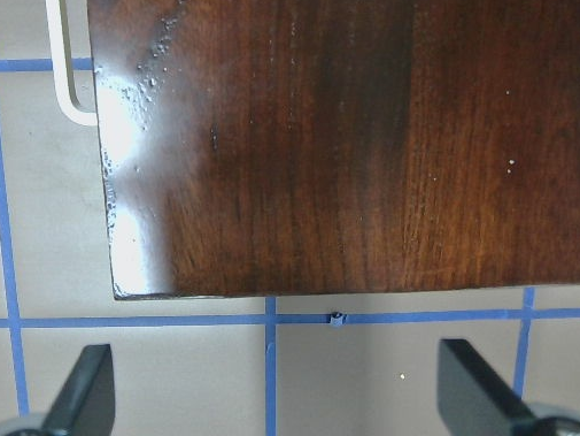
Measure how far the white handle at (64, 90) sits above or below the gripper's centerline in the wrist view. Round it. Tell me briefly. 8 cm up in the wrist view.
How much further along its pointing direction must the tool tip go to reach the level of the white handle at (64, 90)? Round it. Tell me briefly. Approx. 14 cm.
Which side would I find the white handle at (64, 90) on relative to my fingers, left or right? Answer in a sentence. It's left for the white handle at (64, 90).
